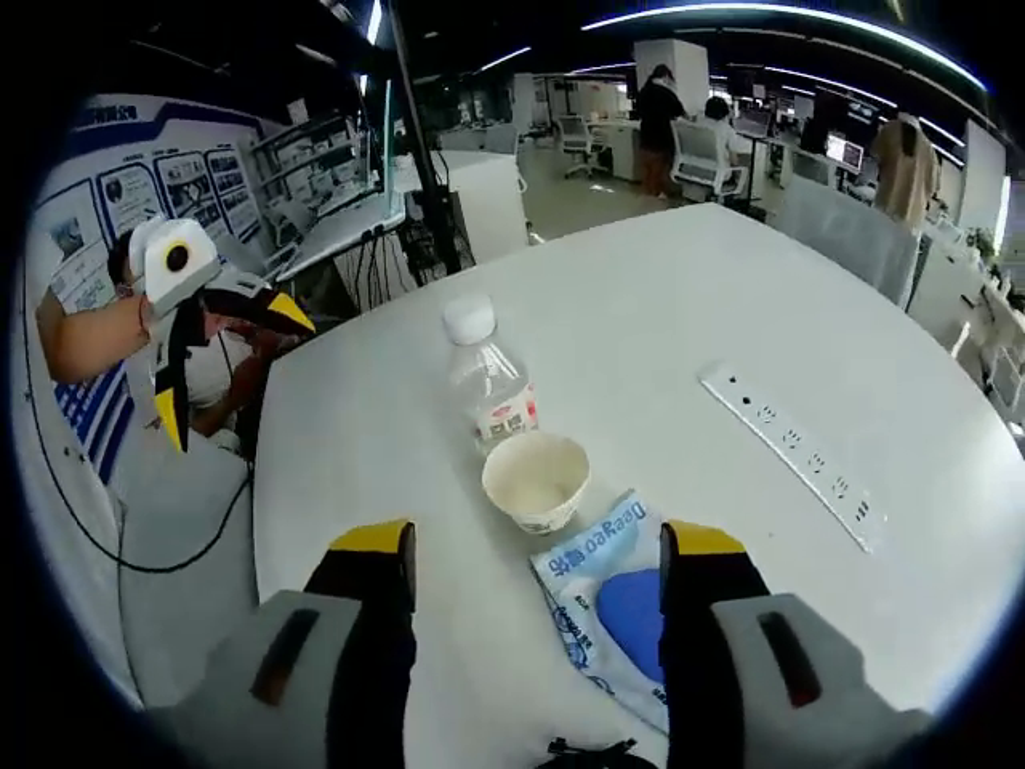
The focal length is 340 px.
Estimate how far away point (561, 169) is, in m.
4.284
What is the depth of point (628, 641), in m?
0.180
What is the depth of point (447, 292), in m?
0.578
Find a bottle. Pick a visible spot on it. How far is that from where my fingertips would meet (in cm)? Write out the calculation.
Where the fingertips would meet: at (558, 511), depth ≈ 12.8 cm
Bottle: at (489, 380), depth ≈ 22.7 cm
Ahead = object depth - fingertip depth = 22.7 - 12.8 = 9.9 cm
Right of the fingertips ≈ -3.9 cm
Down from the fingertips ≈ -5.1 cm
Distance = √(ahead² + right² + down²) = √(9.9² + (-3.9)² + (-5.1)²) = 11.8 cm
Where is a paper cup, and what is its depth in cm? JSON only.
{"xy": [535, 476], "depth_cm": 26.3}
